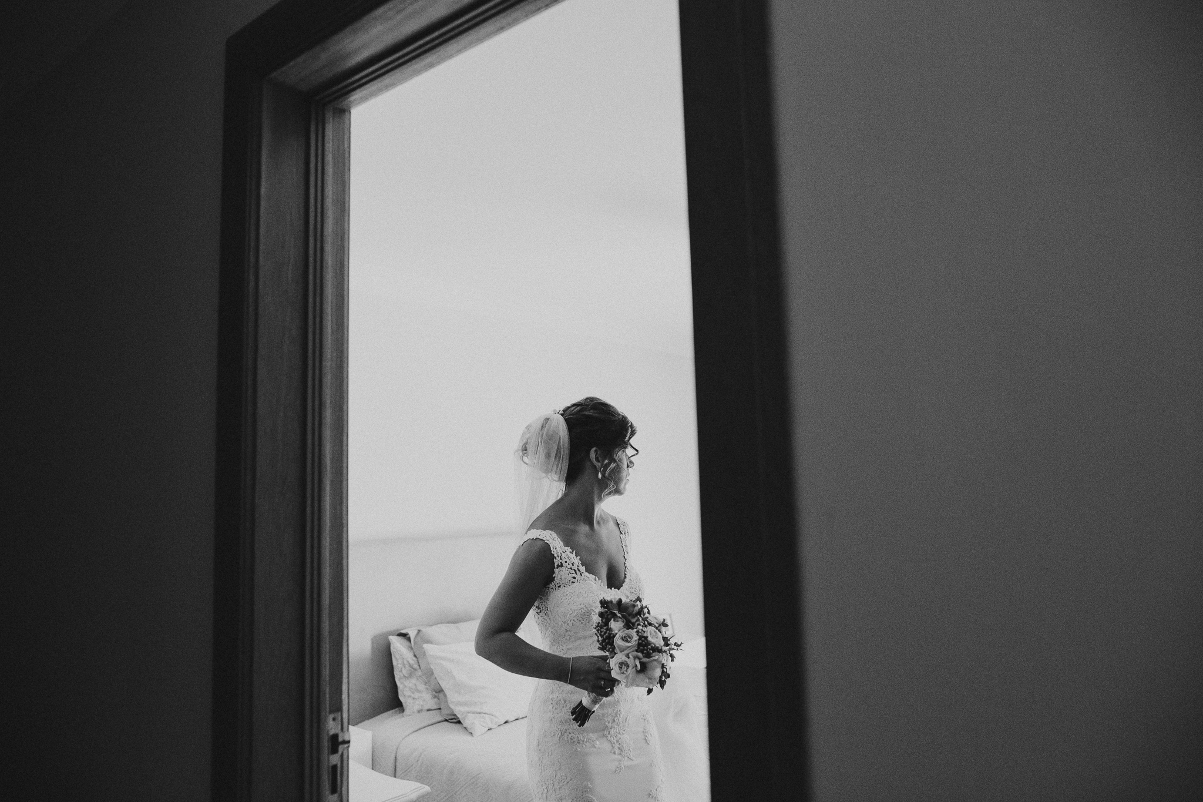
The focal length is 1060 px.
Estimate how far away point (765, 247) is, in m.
1.241
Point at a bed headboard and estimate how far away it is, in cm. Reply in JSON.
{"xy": [413, 599], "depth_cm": 426.6}
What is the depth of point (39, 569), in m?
2.121
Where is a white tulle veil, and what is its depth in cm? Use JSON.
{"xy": [540, 466], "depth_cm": 274.4}
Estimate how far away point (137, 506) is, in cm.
189.0
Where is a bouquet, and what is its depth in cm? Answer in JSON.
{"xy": [631, 650], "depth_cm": 225.7}
